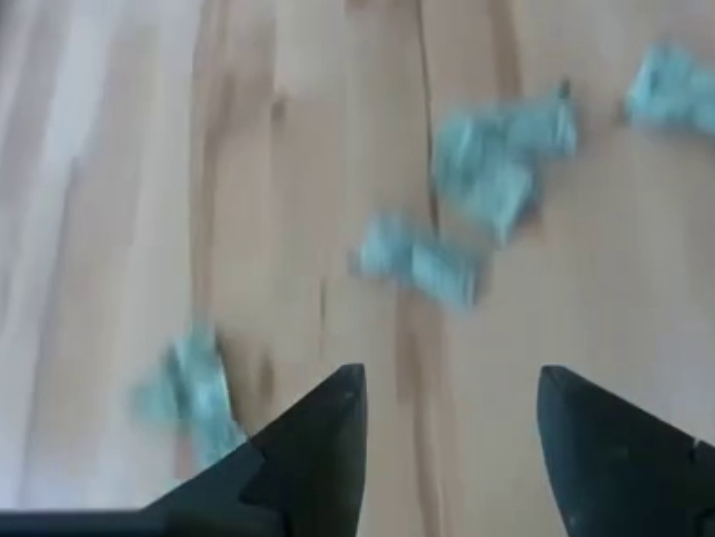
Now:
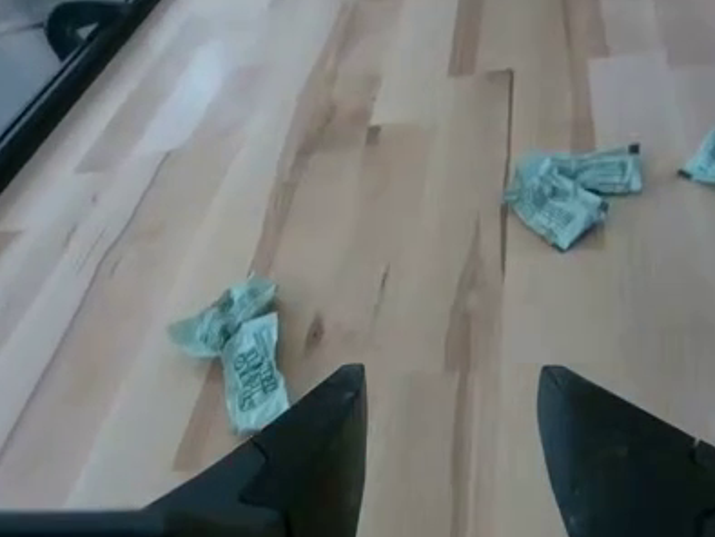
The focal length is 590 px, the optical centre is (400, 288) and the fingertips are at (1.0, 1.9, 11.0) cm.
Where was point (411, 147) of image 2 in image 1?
[322, 117]
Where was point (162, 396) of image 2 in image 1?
[139, 467]
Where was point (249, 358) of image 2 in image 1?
[207, 422]
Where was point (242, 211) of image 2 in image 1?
[166, 232]
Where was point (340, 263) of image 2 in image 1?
[275, 286]
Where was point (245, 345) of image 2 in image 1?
[201, 408]
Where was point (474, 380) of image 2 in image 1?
[429, 406]
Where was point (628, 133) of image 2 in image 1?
[558, 63]
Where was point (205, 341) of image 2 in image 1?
[163, 408]
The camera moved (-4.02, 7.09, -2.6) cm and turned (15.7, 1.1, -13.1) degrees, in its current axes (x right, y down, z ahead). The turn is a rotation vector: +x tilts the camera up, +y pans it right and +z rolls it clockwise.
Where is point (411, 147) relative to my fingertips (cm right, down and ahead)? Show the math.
In image 1: (322, 117)
Lens distortion: small
With the camera's turn undone = (322, 117) rotated by (-15.7, -1.1, 13.1) degrees = (335, 268)
Disparity in y = 268 - 147 = 121 px
Pixels from centre = 268 - 288 = -20 px
Depth = (focal length · move down - pixels from centre · move ahead) / disparity = (590 · 7.09 - (-20) · (-2.6)) / 121 = (4183.1 - 52) / 121 = 4131.1 / 121 = 34.1 cm
Right of the camera = (x - centre x) · depth / focal length = (411 - 400) · 34.1 / 590 = 0.6 cm
Down from the camera = (y - centre y) · depth / focal length = (147 - 288) · 34.1 / 590 = -8.1 cm
Offset = (right, down, depth) - fingertips = (0.6, -8.1, 34.1) - (1.0, 1.9, 11.0) = (-0.4, -10.0, 23.1) cm
If I closed now, would that point be between the fingertips? no
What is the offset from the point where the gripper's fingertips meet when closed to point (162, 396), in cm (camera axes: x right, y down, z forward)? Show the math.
In image 1: (139, 467)
Lens distortion: small
With the camera's turn undone = (139, 467) rotated by (-15.7, -1.1, 13.1) degrees = (35, 588)
Disparity in y = 588 - 396 = 192 px
Pixels from centre = 588 - 288 = 300 px
Depth = (focal length · move down - pixels from centre · move ahead) / disparity = (590 · 7.09 - 300 · (-2.6)) / 192 = (4183.1 - (-780)) / 192 = 4963.1 / 192 = 25.8 cm
Right of the camera = (x - centre x) · depth / focal length = (162 - 400) · 25.8 / 590 = -10.4 cm
Down from the camera = (y - centre y) · depth / focal length = (396 - 288) · 25.8 / 590 = 4.7 cm
Offset = (right, down, depth) - fingertips = (-10.4, 4.7, 25.8) - (1.0, 1.9, 11.0) = (-11.4, 2.8, 14.8) cm
If I closed now, would that point be between the fingertips? no
